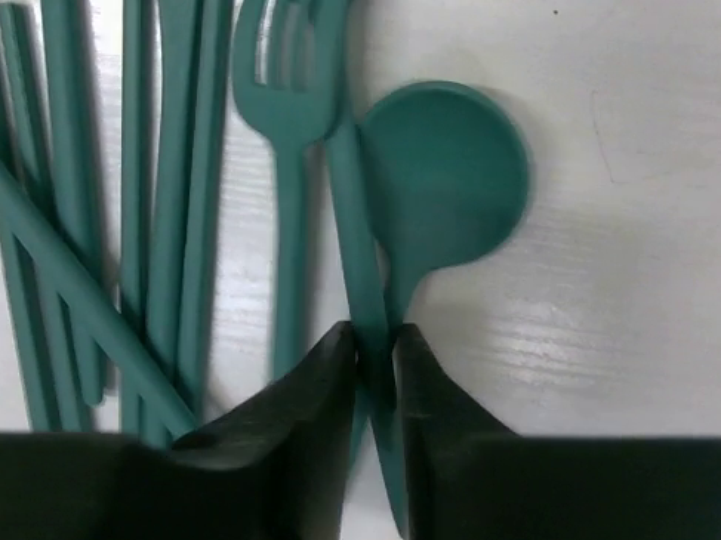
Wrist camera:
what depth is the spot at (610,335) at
0.147 m
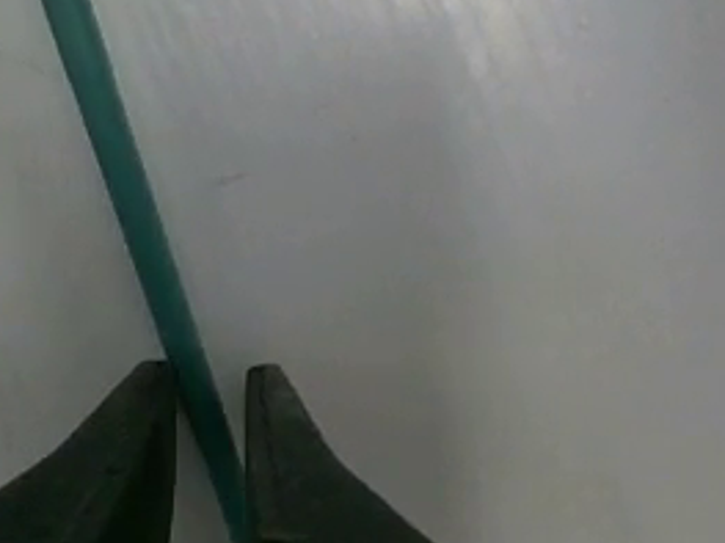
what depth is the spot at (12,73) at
0.142 m
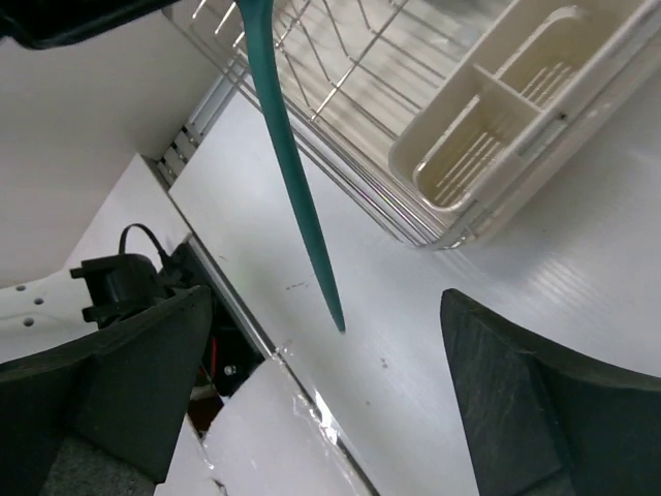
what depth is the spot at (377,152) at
0.402 m
